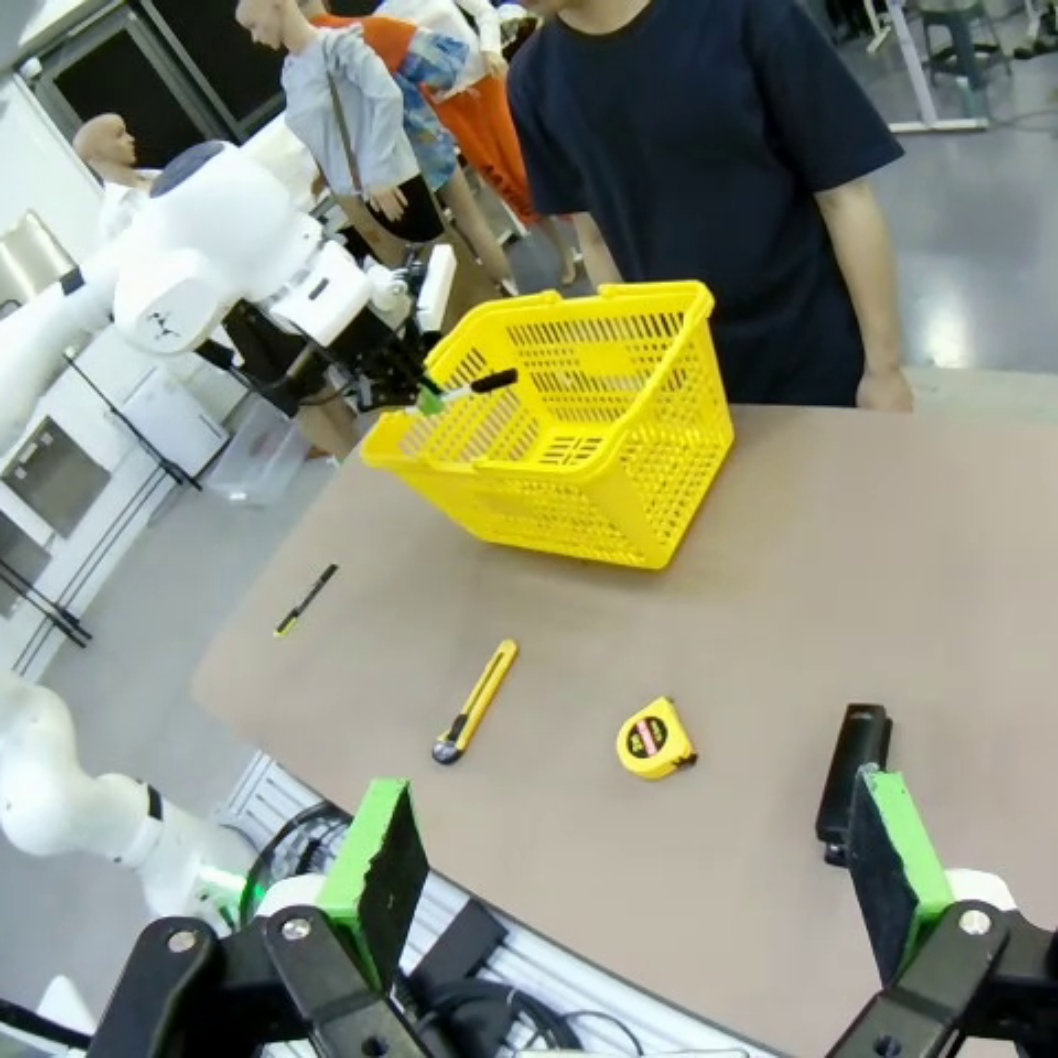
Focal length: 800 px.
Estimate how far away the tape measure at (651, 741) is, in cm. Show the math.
Real size ~ 5.6 cm
Edge pixels: (621, 755), (681, 728)
Size in pixels = sqrt((681 - 621)**2 + (755 - 728)**2) = 66 px
Depth = focal length * real size / size in pixels = 800 * 5.6 / 66 = 67.9 cm
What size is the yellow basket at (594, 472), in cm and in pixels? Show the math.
Real size ~ 39.4 cm
Edge pixels: (366, 442), (731, 421)
Size in pixels = sqrt((731 - 366)**2 + (442 - 421)**2) = 366 px
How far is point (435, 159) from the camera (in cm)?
224.6
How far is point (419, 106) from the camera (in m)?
2.125
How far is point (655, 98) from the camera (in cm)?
76.7
